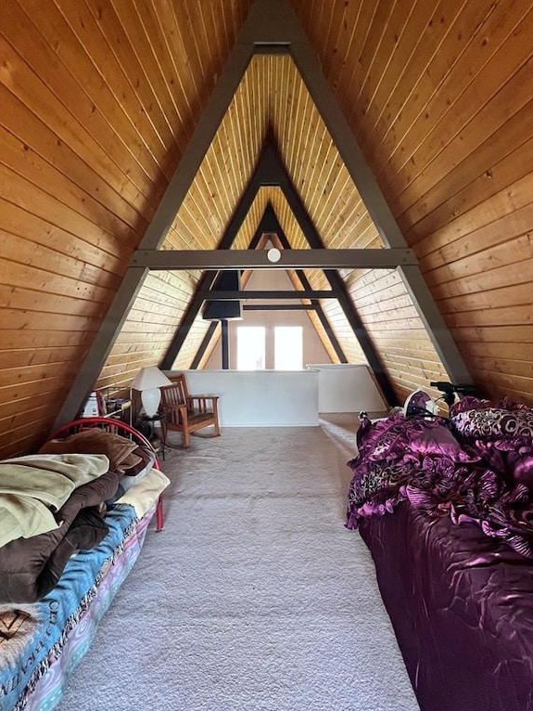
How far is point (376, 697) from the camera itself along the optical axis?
1.36m

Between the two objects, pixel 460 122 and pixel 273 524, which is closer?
pixel 460 122

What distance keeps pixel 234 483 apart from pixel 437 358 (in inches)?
87.4

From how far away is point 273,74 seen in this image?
9.64ft

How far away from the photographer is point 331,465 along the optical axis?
144 inches

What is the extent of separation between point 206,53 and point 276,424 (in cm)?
422

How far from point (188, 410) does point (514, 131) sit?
443 cm

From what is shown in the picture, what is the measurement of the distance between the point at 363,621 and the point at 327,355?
6.81m

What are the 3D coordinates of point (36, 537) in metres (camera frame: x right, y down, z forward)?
(-0.79, 0.62, 1.27)

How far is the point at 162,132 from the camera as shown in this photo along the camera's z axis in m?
2.19

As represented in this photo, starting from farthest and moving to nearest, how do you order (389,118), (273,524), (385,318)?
(385,318) → (273,524) → (389,118)

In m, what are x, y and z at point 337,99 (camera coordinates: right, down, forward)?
(0.49, -1.76, 2.41)

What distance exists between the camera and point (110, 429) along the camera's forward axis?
3.39m

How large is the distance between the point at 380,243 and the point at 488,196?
4.67ft

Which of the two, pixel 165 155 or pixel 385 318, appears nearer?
pixel 165 155

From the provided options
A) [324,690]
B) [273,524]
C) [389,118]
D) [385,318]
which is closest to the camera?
[324,690]

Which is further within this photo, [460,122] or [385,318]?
[385,318]

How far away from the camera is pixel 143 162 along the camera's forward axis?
2.18 metres

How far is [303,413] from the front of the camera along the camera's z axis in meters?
5.23

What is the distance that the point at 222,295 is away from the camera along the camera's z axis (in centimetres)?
480

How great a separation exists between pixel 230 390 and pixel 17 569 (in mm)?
4029

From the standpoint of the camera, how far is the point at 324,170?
10.4 feet

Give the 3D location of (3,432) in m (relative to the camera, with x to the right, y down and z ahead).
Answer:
(-1.75, 0.50, 2.43)
